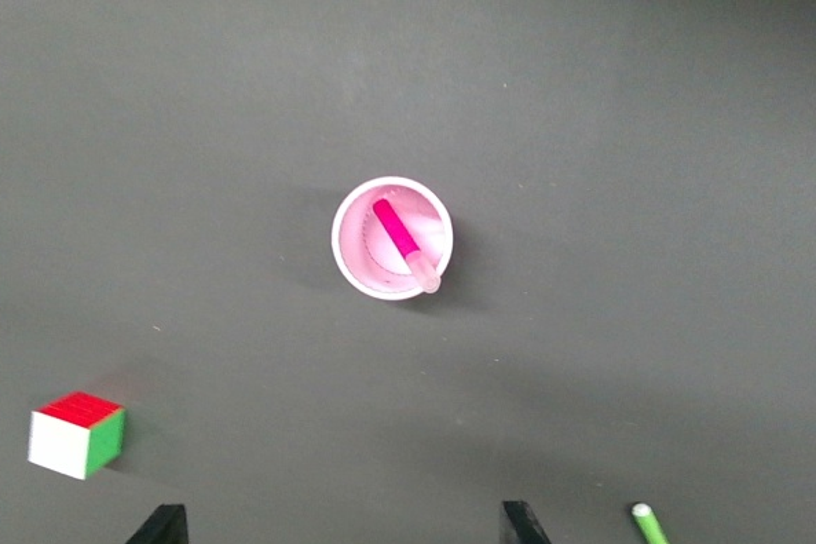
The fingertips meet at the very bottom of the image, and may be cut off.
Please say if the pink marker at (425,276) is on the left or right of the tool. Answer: right
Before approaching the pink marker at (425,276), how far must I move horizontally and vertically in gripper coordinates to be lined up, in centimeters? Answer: right 4.4; up 8.6
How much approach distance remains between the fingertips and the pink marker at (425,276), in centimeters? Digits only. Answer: 24.4
